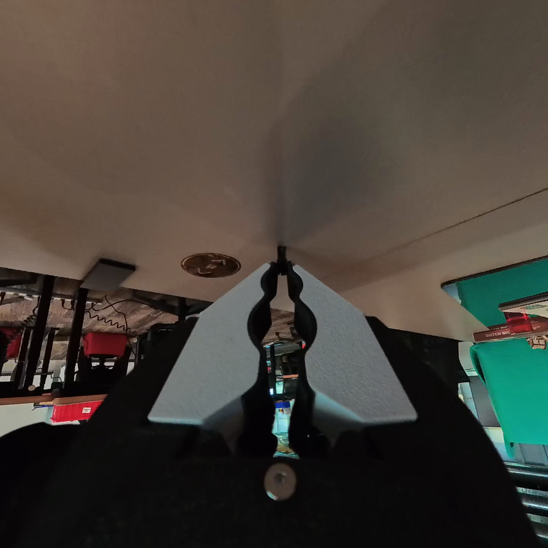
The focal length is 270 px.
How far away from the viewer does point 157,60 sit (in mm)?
68

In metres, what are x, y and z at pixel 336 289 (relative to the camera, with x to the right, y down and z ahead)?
(0.054, 0.015, 0.230)

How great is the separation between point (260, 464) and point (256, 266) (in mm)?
134

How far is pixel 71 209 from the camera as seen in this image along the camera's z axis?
11.5cm

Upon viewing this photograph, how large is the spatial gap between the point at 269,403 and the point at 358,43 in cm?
10.1

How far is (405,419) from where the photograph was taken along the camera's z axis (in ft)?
0.196

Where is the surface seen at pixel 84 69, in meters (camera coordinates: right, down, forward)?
(-0.044, -0.047, 0.070)

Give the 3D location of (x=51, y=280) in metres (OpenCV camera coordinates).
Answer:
(-1.397, 0.059, 1.788)

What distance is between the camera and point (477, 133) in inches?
3.55

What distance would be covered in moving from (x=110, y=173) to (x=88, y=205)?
2.4 centimetres

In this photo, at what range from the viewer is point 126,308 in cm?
238.1

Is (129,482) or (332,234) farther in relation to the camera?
(332,234)

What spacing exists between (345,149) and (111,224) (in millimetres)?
103

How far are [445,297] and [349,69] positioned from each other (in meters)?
0.276

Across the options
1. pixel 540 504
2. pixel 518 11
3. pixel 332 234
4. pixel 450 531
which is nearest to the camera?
pixel 450 531

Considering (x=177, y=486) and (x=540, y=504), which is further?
(x=540, y=504)

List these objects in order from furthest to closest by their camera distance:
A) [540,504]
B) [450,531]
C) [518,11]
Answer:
[540,504] > [518,11] > [450,531]

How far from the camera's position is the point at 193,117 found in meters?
0.082

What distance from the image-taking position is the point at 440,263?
0.631 feet

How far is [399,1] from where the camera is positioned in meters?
0.060

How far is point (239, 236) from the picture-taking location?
5.55 inches

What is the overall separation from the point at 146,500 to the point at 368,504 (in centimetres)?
3.8

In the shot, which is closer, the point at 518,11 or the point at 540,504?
the point at 518,11
